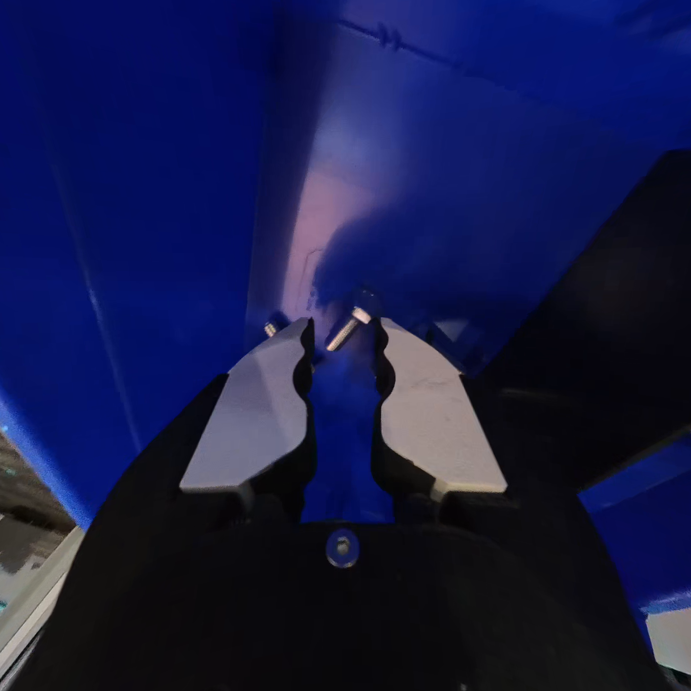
How much more distant from the viewpoint is the spot at (211, 189) than the spot at (50, 305), in m? -> Around 0.03 m
How much more distant from the viewpoint is the spot at (14, 476) than the spot at (120, 423), in m? -> Around 2.85 m
How much more distant from the viewpoint is the spot at (297, 510) than the spot at (660, 194), in m? -> Around 0.07 m
How far into the scene is the spot at (272, 53), counting from the camera, in m? -> Around 0.10 m
Checking: how far is the spot at (50, 305) from the spot at (120, 423), in m? -> Around 0.05 m
